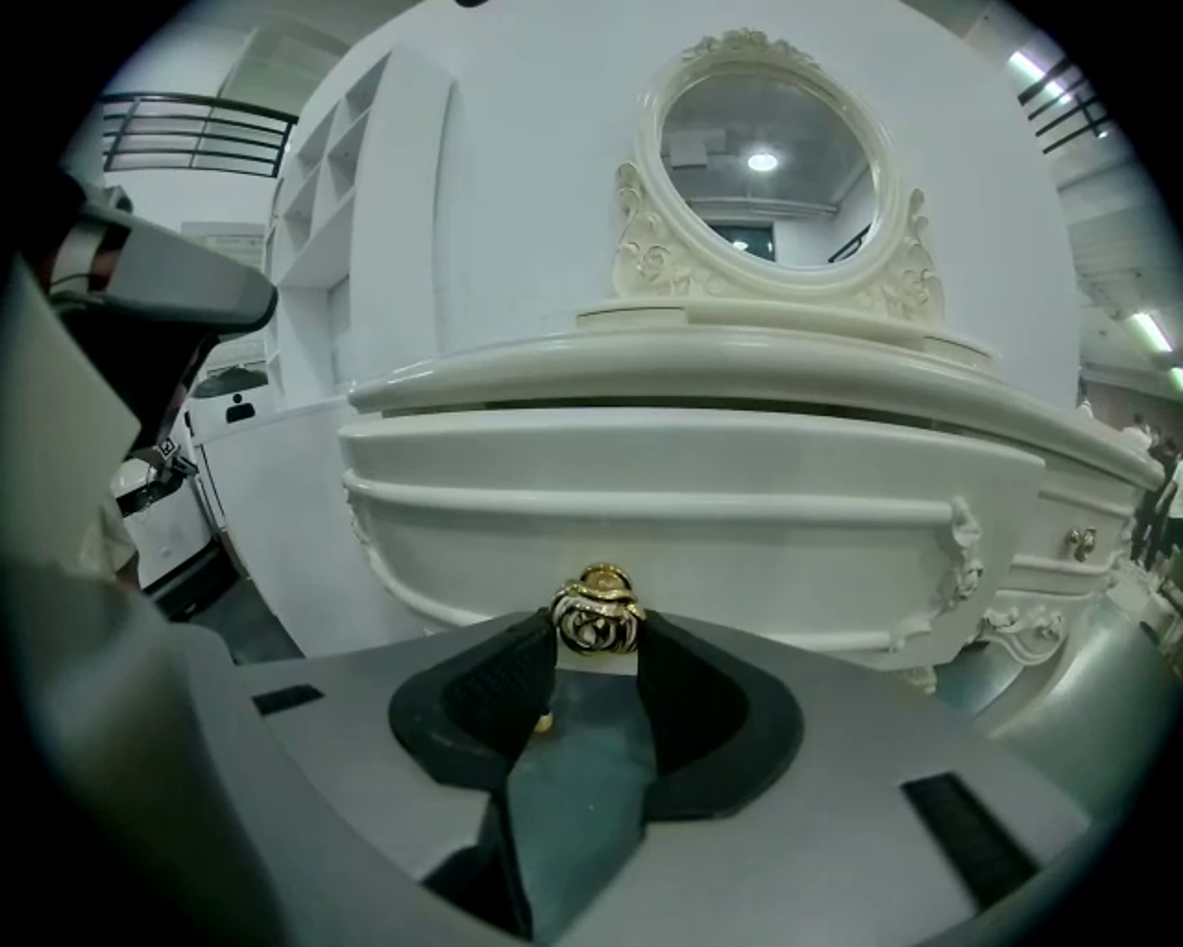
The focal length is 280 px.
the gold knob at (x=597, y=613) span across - 3.3cm
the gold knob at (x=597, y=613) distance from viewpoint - 9.2cm
